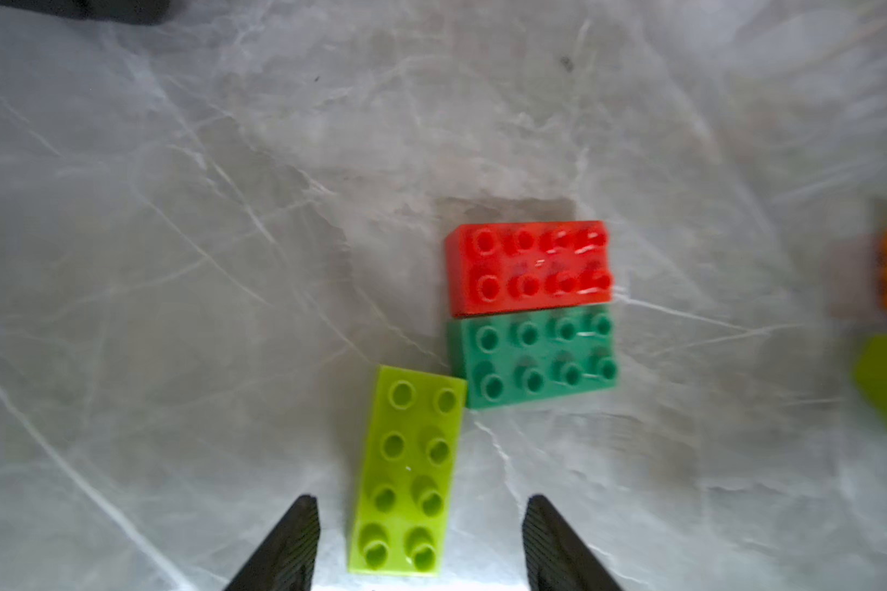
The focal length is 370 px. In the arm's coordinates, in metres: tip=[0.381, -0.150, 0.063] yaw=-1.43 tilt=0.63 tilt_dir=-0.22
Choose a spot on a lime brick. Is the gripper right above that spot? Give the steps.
Lime brick: pixel (406, 469)
Where the gripper would land: (397, 479)
Gap right in the picture ~ 0.004 m
Gap up in the picture ~ 0.004 m
Picture right, in the arm's axes = (cos(yaw), sin(yaw)) = (cos(-1.43), sin(-1.43)) = (0.140, -0.990)
Picture up, in the arm's axes = (-sin(yaw), cos(yaw)) = (0.990, 0.140)
Move = gap right * picture right + gap up * picture up = 0.004 * (0.140, -0.990) + 0.004 * (0.990, 0.140) = (0.005, -0.003) m
New position = tip + move = (0.381, -0.150) + (0.005, -0.003) = (0.386, -0.153) m
Distance to move = sqrt(0.005**2 + (-0.003)**2) = 0.006 m
Lined up (within 0.02 m)? 0.006 < 0.02, so yes
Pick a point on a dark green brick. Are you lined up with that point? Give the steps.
Dark green brick: pixel (534, 357)
Where the gripper would land: (397, 479)
Gap right in the picture ~ 0.054 m
Gap up in the picture ~ 0.039 m
Picture right, in the arm's axes = (cos(yaw), sin(yaw)) = (cos(-1.43), sin(-1.43)) = (0.140, -0.990)
Picture up, in the arm's axes = (-sin(yaw), cos(yaw)) = (0.990, 0.140)
Move = gap right * picture right + gap up * picture up = 0.054 * (0.140, -0.990) + 0.039 * (0.990, 0.140) = (0.046, -0.048) m
New position = tip + move = (0.381, -0.150) + (0.046, -0.048) = (0.427, -0.198) m
Distance to move = sqrt(0.046**2 + (-0.048)**2) = 0.066 m
Lined up (within 0.02 m)? 0.066 >= 0.02, so no
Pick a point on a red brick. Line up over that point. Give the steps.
Red brick: pixel (528, 266)
Where the gripper would land: (397, 479)
Gap right in the picture ~ 0.053 m
Gap up in the picture ~ 0.073 m
Picture right, in the arm's axes = (cos(yaw), sin(yaw)) = (cos(-1.43), sin(-1.43)) = (0.140, -0.990)
Picture up, in the arm's axes = (-sin(yaw), cos(yaw)) = (0.990, 0.140)
Move = gap right * picture right + gap up * picture up = 0.053 * (0.140, -0.990) + 0.073 * (0.990, 0.140) = (0.080, -0.042) m
New position = tip + move = (0.381, -0.150) + (0.080, -0.042) = (0.461, -0.192) m
Distance to move = sqrt(0.080**2 + (-0.042)**2) = 0.090 m
Lined up to begin with (within 0.02 m)? 0.090 >= 0.02, so no
